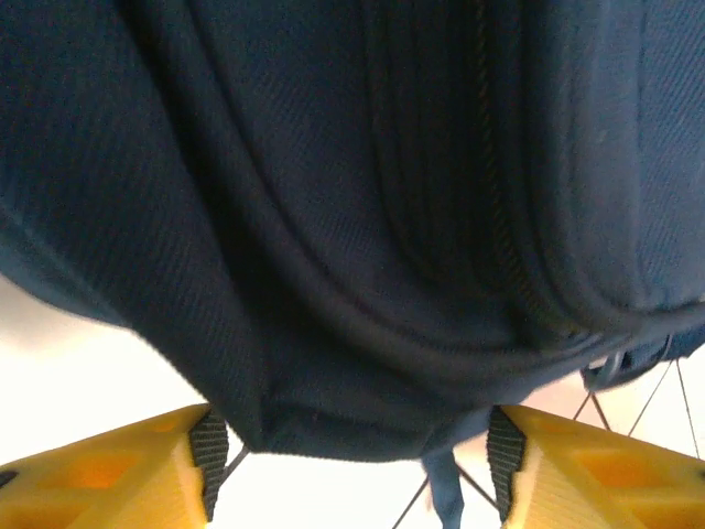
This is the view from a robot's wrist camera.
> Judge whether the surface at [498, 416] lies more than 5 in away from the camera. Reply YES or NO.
NO
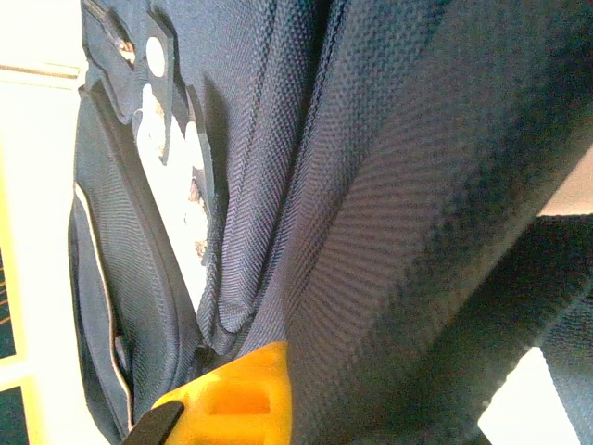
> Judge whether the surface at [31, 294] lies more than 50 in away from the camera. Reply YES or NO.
NO
